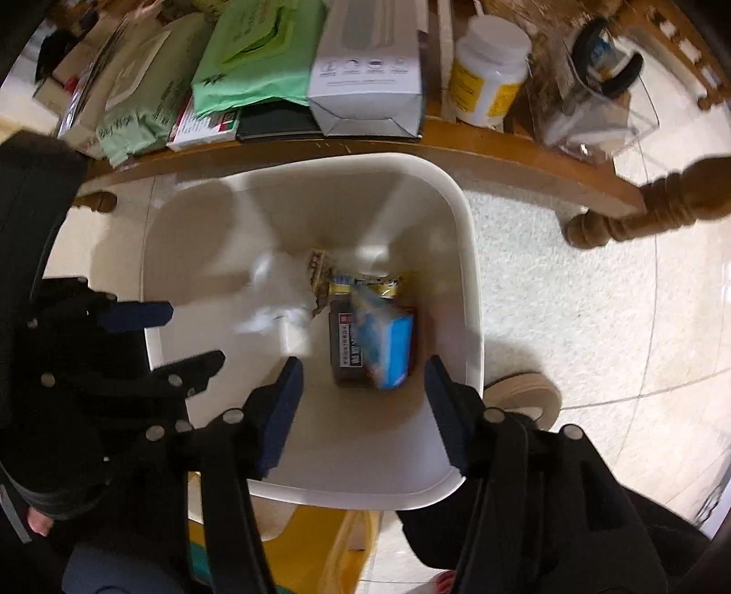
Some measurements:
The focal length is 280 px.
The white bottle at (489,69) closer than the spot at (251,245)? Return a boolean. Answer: true
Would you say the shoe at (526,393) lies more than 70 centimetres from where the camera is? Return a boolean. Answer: false
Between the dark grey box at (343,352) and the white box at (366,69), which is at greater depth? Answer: dark grey box
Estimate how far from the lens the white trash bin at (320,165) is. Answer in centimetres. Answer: 14.2
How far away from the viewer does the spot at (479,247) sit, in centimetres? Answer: 35.0
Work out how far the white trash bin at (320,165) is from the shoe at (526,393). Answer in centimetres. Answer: 33.9
